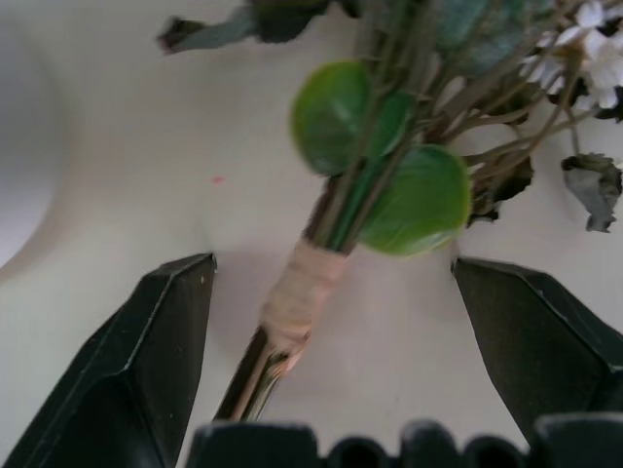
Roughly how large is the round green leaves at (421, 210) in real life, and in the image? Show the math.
Physical size ≈ 2.5 cm
Endpoints: (394, 255), (455, 157)
Size in the image = sqrt((455 - 394)^2 + (255 - 157)^2) = 115 px
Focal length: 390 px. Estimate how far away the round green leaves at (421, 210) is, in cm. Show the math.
Distance from the camera = focal length * physical size / size in the image = 390 * 2.5 / 115 = 8.5 cm
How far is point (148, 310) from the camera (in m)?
0.07
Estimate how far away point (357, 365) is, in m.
0.10
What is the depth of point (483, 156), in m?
0.10
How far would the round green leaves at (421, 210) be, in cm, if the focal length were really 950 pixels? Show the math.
Distance from the camera = focal length * physical size / size in the image = 950 * 2.5 / 115 = 20.7 cm
